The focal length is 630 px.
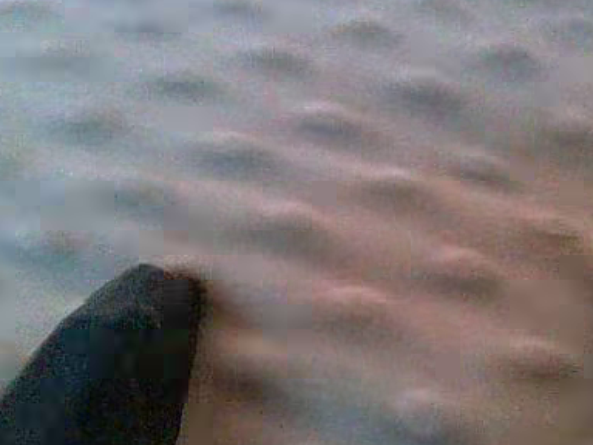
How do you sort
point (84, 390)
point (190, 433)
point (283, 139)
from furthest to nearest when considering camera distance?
1. point (283, 139)
2. point (190, 433)
3. point (84, 390)

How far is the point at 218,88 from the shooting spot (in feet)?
0.382

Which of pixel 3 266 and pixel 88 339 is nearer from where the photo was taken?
pixel 88 339

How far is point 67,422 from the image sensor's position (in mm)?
63

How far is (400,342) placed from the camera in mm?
93

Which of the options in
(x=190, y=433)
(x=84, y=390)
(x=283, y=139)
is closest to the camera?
(x=84, y=390)

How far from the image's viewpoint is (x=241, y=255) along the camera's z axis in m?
0.103

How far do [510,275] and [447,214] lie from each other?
1.5 centimetres

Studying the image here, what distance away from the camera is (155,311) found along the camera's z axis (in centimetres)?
8.6

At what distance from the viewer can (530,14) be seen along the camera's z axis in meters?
0.120

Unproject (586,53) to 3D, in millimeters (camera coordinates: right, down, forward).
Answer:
(55, -32, 116)

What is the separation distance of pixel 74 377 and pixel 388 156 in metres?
0.063

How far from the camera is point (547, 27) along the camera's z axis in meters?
0.119

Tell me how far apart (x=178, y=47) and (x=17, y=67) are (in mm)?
30

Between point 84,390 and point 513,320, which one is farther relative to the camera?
point 513,320

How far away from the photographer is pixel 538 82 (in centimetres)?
11.3

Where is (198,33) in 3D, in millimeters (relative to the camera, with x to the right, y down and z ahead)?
(-18, -36, 123)

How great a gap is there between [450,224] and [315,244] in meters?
0.023

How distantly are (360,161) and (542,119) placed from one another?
0.034m

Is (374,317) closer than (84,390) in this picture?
No

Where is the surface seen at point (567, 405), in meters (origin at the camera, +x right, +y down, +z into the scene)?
(0.039, 0.027, 0.087)

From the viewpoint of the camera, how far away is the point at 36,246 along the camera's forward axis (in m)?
0.107

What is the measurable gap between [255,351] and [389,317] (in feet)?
0.069
